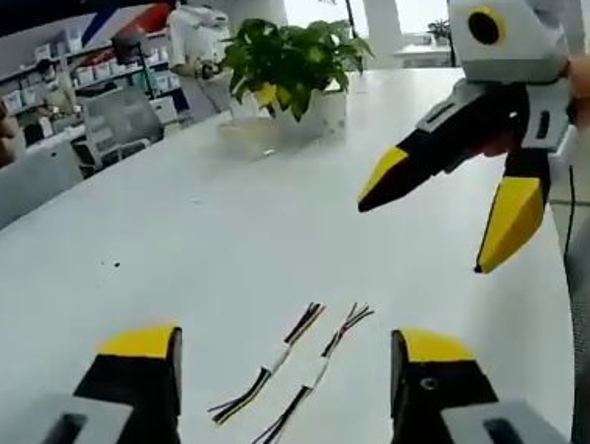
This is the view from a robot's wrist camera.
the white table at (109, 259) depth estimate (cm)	49.0
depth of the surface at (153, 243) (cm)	51.3
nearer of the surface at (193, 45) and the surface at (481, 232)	surface at (481, 232)
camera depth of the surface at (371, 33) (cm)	503.3
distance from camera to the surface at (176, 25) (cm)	134.8
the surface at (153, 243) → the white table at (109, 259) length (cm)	8.4
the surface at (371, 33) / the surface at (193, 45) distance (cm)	478.3
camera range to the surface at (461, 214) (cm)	42.6
